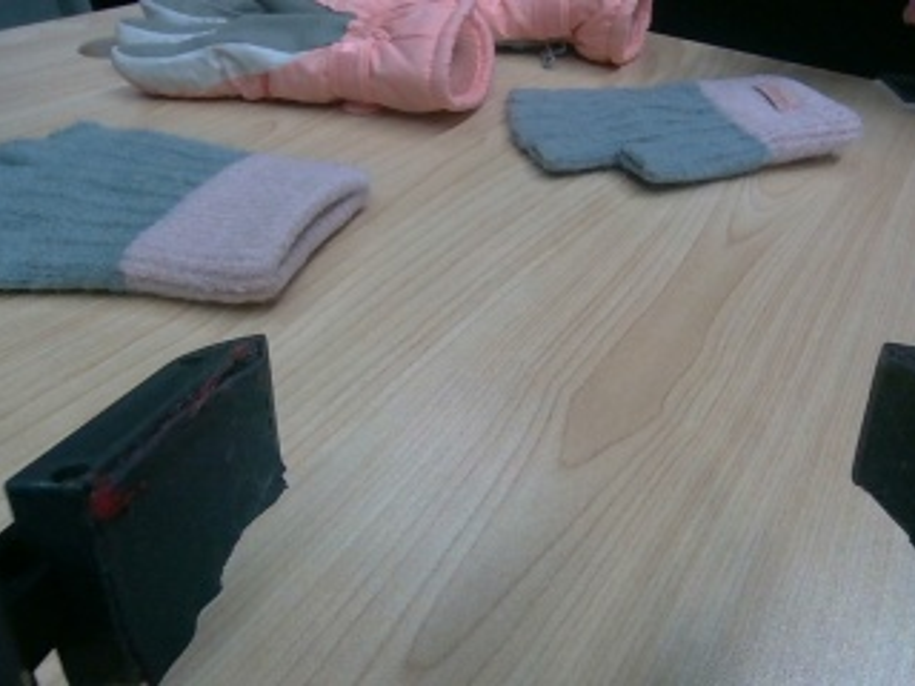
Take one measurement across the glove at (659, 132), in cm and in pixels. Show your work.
True size ≈ 16.3 cm
Endpoints: (516, 140), (859, 122)
Size in pixels = sqrt((859 - 516)^2 + (140 - 122)^2) = 343 px
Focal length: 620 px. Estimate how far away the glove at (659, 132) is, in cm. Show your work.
Distance from the camera = focal length * true size / size in pixels = 620 * 16.3 / 343 = 29.5 cm
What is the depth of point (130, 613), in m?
0.061
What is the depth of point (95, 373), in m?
0.174
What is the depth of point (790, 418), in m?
0.170
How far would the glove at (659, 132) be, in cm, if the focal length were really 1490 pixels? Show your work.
Distance from the camera = focal length * true size / size in pixels = 1490 * 16.3 / 343 = 70.8 cm
